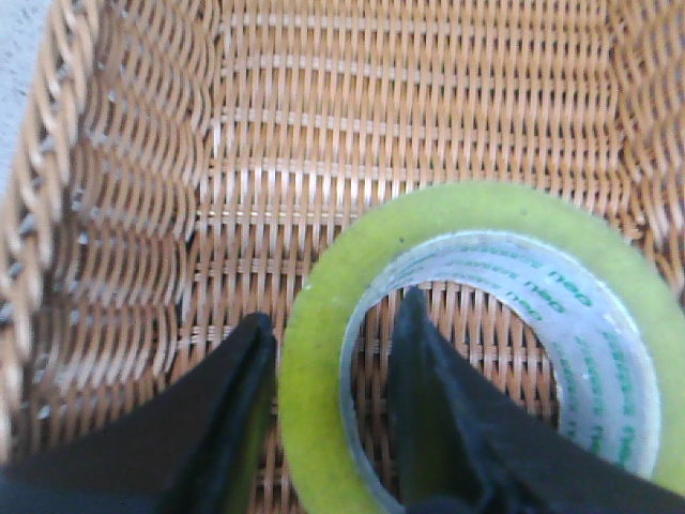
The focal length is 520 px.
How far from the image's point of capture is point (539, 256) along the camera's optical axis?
0.489 feet

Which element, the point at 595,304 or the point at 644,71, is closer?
the point at 595,304

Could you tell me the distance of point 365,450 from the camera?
0.177m

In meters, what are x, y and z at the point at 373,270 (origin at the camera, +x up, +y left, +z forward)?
(-0.010, -0.008, 0.139)

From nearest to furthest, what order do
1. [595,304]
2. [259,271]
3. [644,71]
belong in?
[595,304], [259,271], [644,71]

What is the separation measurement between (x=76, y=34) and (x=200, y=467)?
0.438 ft

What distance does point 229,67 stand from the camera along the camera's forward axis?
217mm

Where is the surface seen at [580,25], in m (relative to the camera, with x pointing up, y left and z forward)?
(0.092, -0.105, 0.233)

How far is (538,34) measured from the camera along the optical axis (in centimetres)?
23.2

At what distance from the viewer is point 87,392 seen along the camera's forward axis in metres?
0.147

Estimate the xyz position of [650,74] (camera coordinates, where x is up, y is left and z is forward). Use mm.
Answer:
(63, -122, 210)

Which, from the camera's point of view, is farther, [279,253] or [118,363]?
[279,253]

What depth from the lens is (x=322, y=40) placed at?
228 mm

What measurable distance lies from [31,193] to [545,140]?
18.3 cm

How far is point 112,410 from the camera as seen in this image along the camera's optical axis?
0.512ft

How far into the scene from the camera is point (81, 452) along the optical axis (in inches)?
2.72

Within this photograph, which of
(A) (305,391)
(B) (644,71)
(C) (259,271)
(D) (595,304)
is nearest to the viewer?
(A) (305,391)

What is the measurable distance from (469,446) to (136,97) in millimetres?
149

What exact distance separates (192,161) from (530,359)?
143 millimetres

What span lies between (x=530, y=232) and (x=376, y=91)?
104 millimetres

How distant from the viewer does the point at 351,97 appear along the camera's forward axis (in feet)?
0.721

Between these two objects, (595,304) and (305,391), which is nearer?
(305,391)

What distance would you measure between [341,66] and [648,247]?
14.0 centimetres
